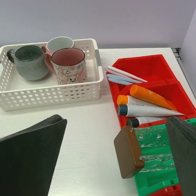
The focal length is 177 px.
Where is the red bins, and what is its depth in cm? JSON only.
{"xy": [151, 61], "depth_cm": 55.7}
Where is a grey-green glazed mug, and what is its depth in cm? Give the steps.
Position in the image: (30, 63)
Endpoints: (23, 46), (32, 81)
Apparent span = √((32 − 23)² + (81 − 46)²) = 36 px
True span ≈ 10.7 cm
Depth = focal length × true span / apparent span = 177 × 10.7 / 36 = 52.6 cm
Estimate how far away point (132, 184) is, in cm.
37.7
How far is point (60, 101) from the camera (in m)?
0.493
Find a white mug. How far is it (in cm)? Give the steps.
Position in the image: (60, 43)
Endpoints: (41, 47), (72, 40)
Apparent span = √((72 − 41)² + (47 − 40)²) = 32 px
True span ≈ 10.1 cm
Depth = focal length × true span / apparent span = 177 × 10.1 / 32 = 55.9 cm
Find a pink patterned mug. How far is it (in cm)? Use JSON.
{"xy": [69, 67], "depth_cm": 43.4}
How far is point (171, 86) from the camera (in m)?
0.473
